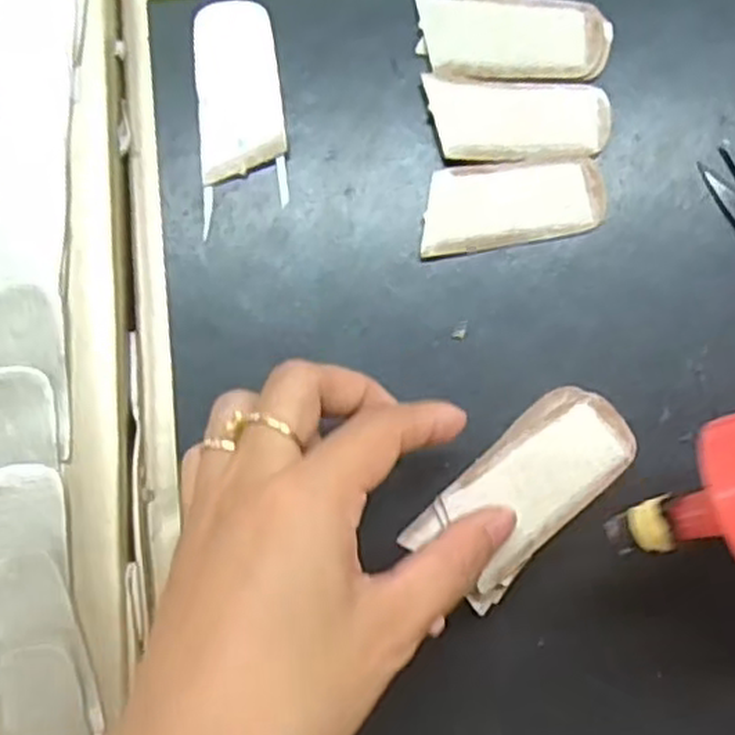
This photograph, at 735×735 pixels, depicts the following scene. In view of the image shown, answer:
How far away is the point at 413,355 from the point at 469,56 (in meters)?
0.12

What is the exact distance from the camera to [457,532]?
0.23 meters

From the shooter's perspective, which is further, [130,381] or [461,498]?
[130,381]

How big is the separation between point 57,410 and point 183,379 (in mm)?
55

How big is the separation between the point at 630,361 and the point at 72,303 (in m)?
0.22

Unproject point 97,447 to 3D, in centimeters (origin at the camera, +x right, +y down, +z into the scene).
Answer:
(-10.6, 3.2, 31.7)

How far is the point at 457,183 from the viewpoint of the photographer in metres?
0.31

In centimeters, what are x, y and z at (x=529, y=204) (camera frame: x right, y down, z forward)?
(6.1, -6.1, 30.5)

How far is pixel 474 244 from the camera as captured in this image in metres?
0.30

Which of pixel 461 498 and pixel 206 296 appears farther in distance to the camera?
pixel 206 296

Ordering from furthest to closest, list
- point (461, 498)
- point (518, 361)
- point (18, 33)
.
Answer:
point (18, 33)
point (518, 361)
point (461, 498)

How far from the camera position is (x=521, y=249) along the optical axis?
304 mm

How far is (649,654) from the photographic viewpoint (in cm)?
28.8

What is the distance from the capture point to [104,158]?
0.34 m

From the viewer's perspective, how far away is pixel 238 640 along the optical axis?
0.19m

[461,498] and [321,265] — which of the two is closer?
[461,498]

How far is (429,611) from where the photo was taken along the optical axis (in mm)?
220

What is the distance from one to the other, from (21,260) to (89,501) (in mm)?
98

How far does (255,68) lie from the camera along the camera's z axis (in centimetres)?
31.2

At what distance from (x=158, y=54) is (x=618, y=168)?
0.18 metres

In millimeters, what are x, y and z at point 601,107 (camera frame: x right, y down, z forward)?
(89, -98, 308)

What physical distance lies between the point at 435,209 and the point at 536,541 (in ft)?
0.42

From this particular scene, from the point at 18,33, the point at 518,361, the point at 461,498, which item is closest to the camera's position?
the point at 461,498
